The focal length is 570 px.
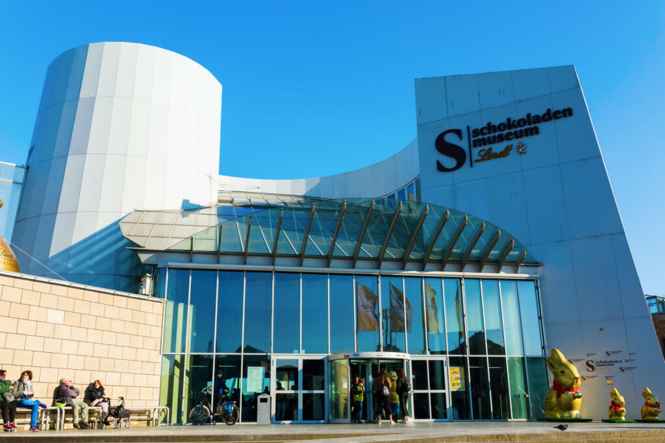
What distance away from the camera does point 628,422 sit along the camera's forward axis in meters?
18.0

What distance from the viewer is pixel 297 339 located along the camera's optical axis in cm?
1875

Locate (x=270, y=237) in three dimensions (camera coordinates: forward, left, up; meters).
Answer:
(19.39, 2.12, -0.53)

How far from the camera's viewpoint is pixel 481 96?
2533 cm

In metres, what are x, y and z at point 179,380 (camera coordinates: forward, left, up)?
(17.66, 4.76, -4.95)

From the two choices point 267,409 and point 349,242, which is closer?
point 267,409

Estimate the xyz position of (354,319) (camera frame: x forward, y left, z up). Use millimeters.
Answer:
(19438, -745, -3359)

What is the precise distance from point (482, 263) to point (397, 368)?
5302mm

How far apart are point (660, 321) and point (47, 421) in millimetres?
31699

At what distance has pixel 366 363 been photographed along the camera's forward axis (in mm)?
18062

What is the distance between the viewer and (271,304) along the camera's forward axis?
19000 millimetres

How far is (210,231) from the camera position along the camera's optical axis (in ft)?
62.9

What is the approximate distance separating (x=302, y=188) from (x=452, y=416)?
789 inches

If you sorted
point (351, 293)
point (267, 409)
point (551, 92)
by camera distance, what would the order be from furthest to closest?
point (551, 92) → point (351, 293) → point (267, 409)

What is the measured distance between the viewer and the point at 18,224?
2319 cm

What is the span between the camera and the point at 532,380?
66.4 feet

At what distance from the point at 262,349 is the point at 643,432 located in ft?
35.9

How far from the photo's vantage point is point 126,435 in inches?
412

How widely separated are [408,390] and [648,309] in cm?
969

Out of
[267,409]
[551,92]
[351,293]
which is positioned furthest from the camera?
[551,92]

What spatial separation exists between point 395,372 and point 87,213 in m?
13.2

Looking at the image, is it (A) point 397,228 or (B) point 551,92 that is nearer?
(A) point 397,228

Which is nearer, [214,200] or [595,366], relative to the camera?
[595,366]
